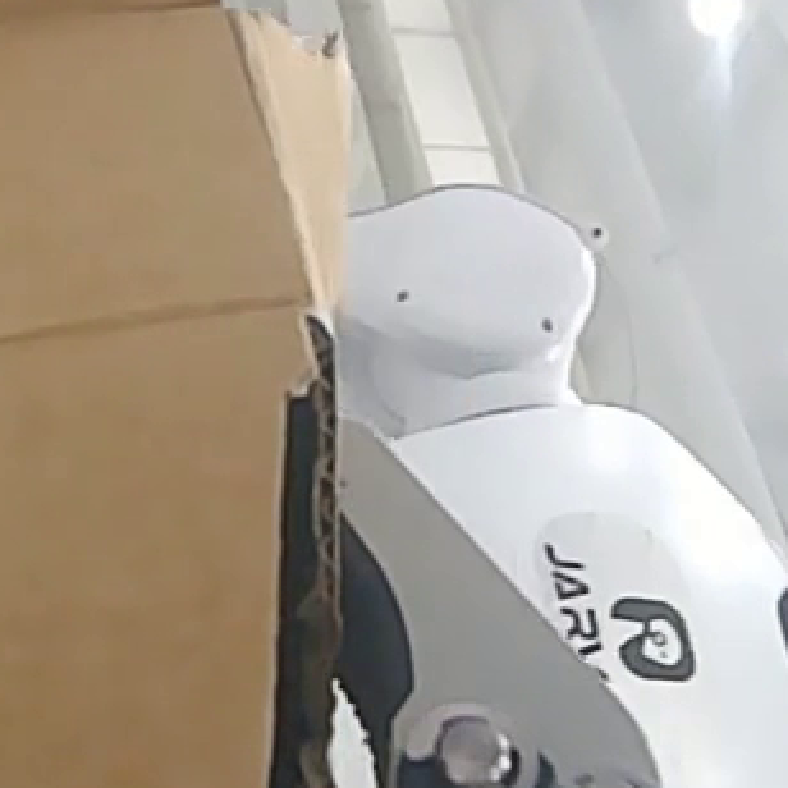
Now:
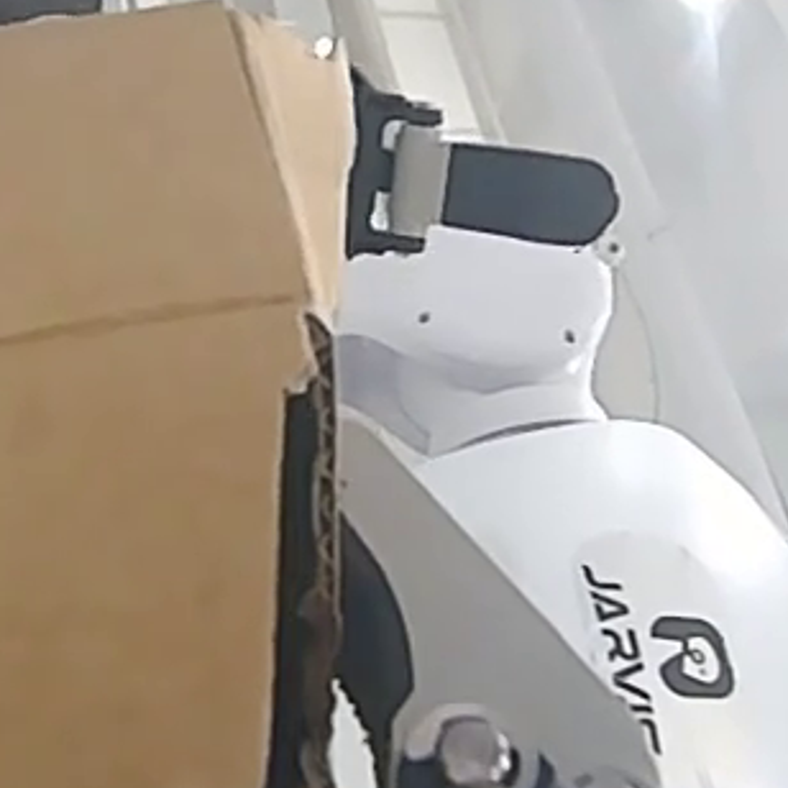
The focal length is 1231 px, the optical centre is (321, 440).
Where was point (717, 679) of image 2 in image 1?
[678, 662]
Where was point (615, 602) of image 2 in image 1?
[575, 581]
